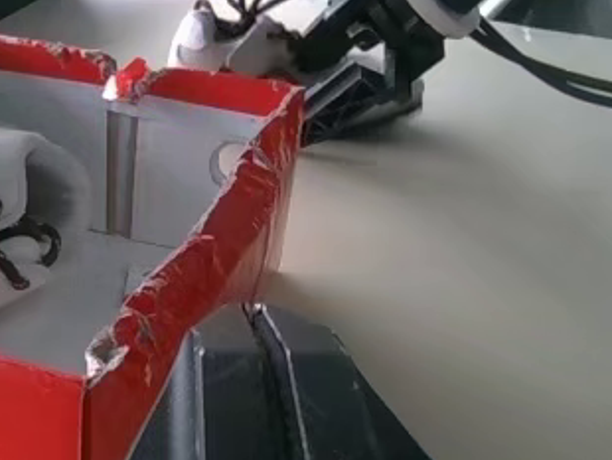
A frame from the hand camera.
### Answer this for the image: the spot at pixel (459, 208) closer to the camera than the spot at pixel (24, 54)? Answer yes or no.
No.

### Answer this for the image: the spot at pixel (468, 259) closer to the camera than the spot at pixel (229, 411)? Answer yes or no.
No.

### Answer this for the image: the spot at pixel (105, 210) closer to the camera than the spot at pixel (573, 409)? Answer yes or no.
No.

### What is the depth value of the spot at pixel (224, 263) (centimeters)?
20.8

